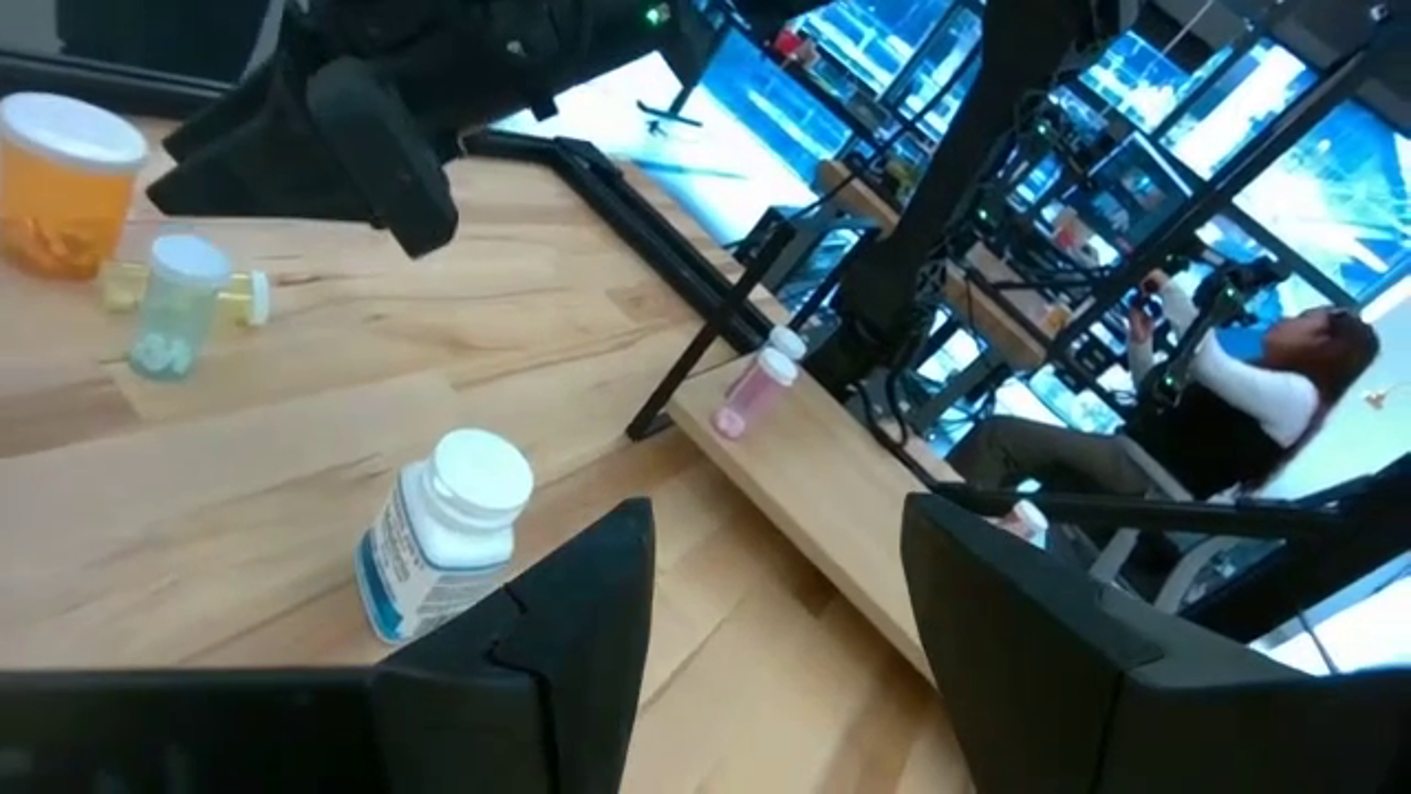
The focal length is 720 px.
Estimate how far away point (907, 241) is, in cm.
57.1
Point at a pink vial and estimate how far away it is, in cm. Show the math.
Location: (772, 373)
Edges: (716, 427), (785, 358)
Size in pixels = √((785 − 716)² + (427 − 358)²) = 98 px
Real size ≈ 6.5 cm
Depth = focal length × real size ÷ size in pixels = 720 × 6.5 ÷ 98 = 47.8 cm
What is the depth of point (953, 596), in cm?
8.7
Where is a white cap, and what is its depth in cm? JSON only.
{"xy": [188, 261], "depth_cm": 28.2}
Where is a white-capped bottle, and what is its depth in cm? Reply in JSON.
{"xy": [437, 541], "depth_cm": 26.0}
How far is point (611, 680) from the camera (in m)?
0.08
